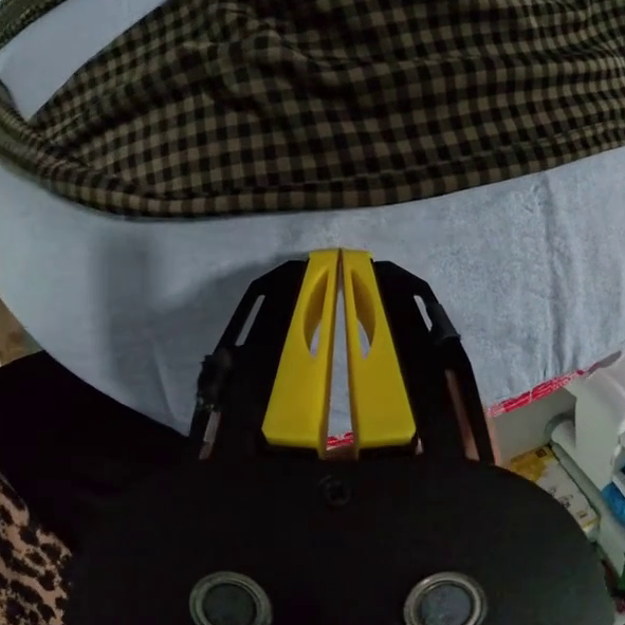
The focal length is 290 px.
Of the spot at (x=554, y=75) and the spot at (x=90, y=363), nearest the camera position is the spot at (x=554, y=75).
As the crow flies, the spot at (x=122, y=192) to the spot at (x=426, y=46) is 27.0 cm.
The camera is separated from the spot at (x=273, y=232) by 22.4 cm.
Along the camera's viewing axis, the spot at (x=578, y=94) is 14.2 cm out.
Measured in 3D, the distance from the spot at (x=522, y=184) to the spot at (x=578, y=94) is 11.5 cm.
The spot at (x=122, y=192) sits 19.2 cm from the camera.
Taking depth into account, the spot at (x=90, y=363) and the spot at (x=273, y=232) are 26.9 cm apart.
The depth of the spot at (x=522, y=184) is 18.6 cm.
